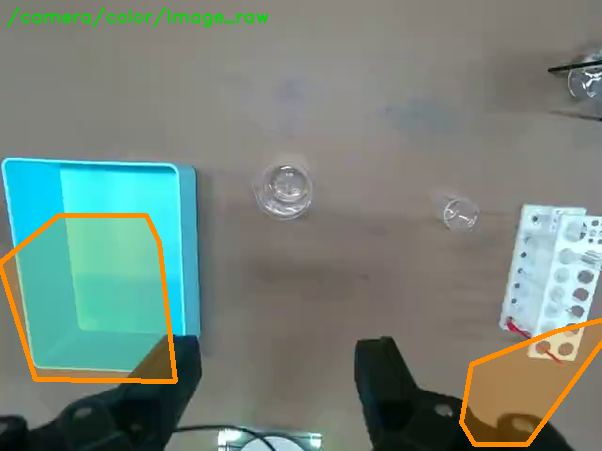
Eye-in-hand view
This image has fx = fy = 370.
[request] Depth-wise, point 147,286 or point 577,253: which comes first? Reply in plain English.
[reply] Point 577,253.
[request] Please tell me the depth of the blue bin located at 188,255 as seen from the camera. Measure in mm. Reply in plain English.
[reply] The blue bin located at 188,255 sits about 562 mm away.
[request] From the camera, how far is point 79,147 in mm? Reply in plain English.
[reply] Estimated at 583 mm.
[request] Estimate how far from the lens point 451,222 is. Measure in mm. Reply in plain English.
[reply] About 599 mm from the camera.
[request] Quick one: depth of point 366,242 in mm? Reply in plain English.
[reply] About 610 mm.
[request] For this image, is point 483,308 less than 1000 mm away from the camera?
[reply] yep
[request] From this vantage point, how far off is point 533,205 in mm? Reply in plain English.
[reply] The depth is 588 mm.
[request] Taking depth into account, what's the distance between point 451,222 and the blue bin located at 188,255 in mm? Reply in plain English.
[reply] That's roughly 427 mm.
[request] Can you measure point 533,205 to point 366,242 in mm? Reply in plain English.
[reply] It's about 278 mm.
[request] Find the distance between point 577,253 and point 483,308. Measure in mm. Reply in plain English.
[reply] I get 180 mm.
